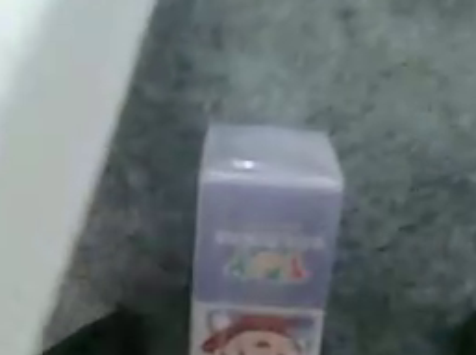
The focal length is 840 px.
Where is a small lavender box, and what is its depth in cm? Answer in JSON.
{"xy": [271, 180], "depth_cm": 9.1}
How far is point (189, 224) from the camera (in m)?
0.109
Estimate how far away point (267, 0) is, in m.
0.094
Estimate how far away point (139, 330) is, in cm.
11.7
